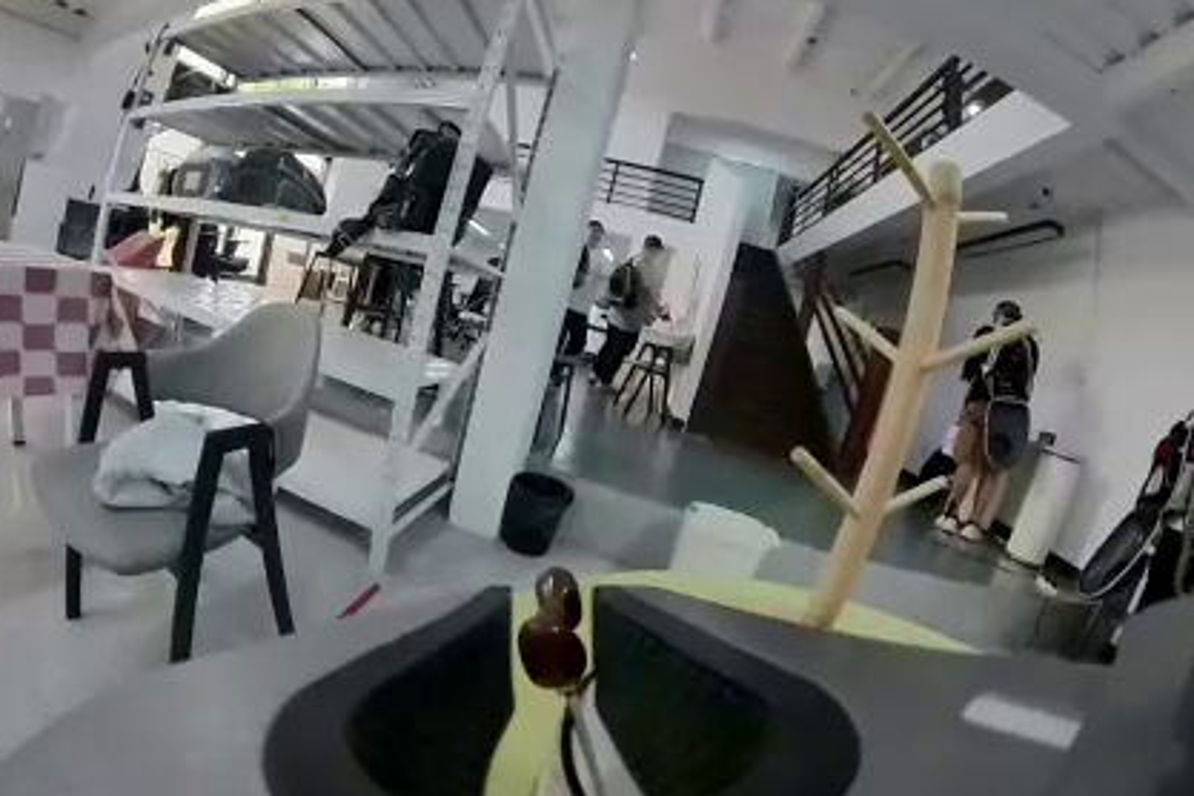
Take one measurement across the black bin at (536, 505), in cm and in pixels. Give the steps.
True span ≈ 33.5 cm
Edge pixels: (512, 549), (548, 477)
Apparent span = √((548 - 512)² + (549 - 477)²) = 80 px
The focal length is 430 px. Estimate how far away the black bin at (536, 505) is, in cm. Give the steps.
Distance = focal length × true span / apparent span = 430 × 33.5 / 80 = 180.1 cm
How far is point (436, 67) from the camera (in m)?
1.771
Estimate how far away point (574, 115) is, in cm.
153.8
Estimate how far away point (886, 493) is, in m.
0.223
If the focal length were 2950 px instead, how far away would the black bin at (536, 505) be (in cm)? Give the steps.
Distance = focal length × true span / apparent span = 2950 × 33.5 / 80 = 1235.3 cm
